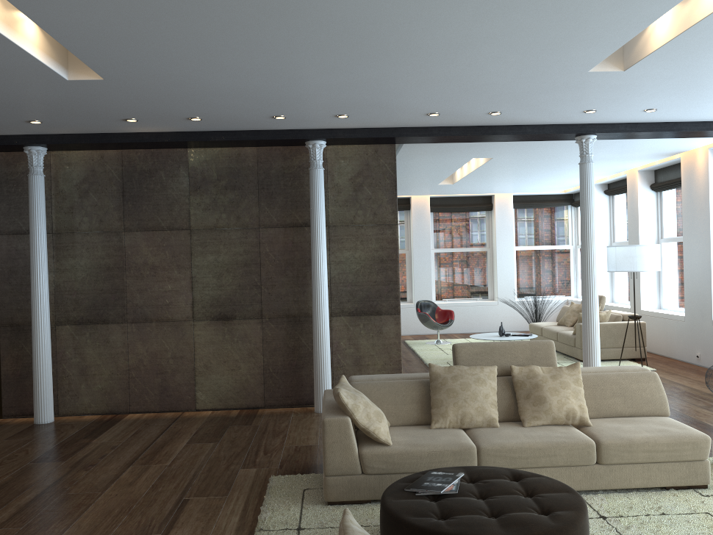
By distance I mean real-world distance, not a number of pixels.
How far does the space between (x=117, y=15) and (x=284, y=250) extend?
382 centimetres

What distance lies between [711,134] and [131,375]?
6.92 metres

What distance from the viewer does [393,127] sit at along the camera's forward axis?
6833mm

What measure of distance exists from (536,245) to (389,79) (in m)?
10.3

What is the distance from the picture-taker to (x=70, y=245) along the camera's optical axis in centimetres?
713

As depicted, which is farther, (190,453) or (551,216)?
(551,216)

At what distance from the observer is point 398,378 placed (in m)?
4.97

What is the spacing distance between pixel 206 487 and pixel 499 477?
7.17 ft

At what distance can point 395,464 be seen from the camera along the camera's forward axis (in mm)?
4196

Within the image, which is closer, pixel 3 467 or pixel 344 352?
pixel 3 467

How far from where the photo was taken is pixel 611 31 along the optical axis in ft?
13.5

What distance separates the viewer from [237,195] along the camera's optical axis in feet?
23.6

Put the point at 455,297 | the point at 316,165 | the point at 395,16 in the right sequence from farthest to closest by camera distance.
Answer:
the point at 455,297 > the point at 316,165 > the point at 395,16

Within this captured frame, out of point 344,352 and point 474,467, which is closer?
point 474,467

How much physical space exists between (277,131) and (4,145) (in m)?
2.78

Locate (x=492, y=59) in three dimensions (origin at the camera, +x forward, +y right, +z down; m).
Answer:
(4.61, 0.97, -1.47)

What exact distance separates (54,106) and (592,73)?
4.45 m

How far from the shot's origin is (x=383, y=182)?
23.8 ft

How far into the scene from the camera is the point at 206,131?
6.76 m

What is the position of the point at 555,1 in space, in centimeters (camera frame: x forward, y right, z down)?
(360, 110, -147)

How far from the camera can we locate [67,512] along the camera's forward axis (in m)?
4.28

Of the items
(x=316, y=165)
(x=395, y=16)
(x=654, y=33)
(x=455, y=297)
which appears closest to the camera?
(x=395, y=16)

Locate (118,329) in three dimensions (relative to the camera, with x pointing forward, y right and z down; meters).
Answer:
(7.16, -2.61, 0.68)
